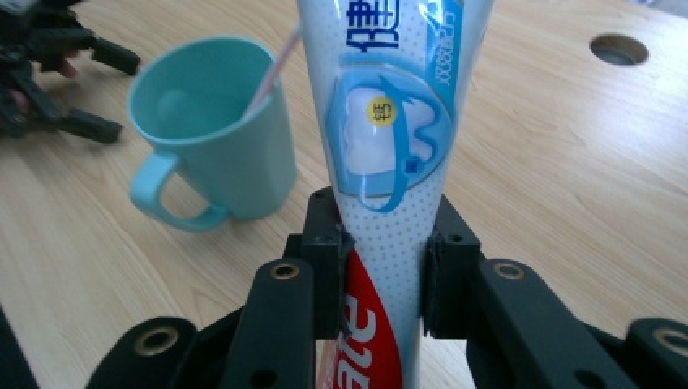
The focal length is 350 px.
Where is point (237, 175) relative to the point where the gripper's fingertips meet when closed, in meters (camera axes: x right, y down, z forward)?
(-0.072, -0.017, 0.098)

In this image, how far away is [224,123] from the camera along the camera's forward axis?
0.874 feet

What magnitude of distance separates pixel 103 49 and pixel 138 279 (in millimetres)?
241

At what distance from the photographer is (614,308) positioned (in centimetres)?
21.4

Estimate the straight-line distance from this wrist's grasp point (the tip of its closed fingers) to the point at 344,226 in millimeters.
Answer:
34

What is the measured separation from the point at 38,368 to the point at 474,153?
33.6 centimetres

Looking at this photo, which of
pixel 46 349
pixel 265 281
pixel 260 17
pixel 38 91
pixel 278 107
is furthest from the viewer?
pixel 260 17

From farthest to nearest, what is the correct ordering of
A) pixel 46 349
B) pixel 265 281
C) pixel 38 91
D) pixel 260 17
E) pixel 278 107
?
pixel 260 17 → pixel 38 91 → pixel 46 349 → pixel 278 107 → pixel 265 281

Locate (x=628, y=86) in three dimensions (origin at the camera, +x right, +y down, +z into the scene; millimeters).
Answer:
(251, -95, 308)

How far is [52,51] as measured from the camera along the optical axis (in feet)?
1.032

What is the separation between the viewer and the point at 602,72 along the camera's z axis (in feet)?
1.051

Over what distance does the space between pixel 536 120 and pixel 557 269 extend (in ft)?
0.433

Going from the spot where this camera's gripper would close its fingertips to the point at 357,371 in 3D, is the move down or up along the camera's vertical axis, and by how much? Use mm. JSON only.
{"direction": "down", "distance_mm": 35}

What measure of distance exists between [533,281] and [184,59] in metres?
0.231

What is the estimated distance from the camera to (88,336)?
0.229 metres

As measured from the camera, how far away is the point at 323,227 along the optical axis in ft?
0.264

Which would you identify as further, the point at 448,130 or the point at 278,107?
the point at 278,107

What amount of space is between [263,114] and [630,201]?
0.853ft

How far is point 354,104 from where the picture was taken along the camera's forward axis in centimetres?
6.8

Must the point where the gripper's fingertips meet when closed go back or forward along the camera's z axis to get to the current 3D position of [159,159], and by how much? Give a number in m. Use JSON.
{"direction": "forward", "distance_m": 0.070}

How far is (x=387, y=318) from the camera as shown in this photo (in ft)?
0.256

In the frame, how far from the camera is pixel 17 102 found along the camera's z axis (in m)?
0.267

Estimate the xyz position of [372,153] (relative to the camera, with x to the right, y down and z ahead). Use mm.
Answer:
(6, -8, 71)

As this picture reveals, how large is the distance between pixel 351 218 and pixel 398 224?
0.010 m

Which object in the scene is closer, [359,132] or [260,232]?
[359,132]

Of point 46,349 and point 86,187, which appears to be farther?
point 86,187

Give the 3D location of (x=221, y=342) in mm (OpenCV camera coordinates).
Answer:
(-22, 27, 64)
